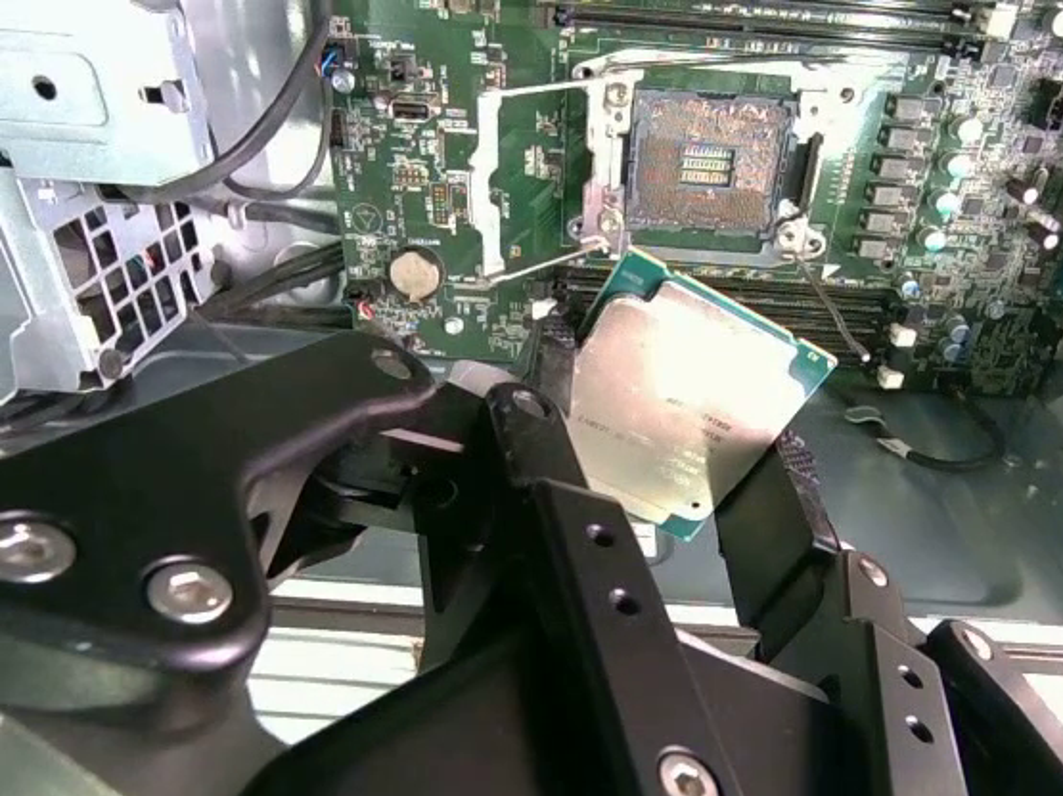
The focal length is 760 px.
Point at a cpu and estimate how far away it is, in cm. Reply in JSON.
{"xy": [700, 385], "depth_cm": 14.5}
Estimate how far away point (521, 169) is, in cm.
28.9
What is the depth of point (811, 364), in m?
0.146
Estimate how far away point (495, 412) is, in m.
0.113
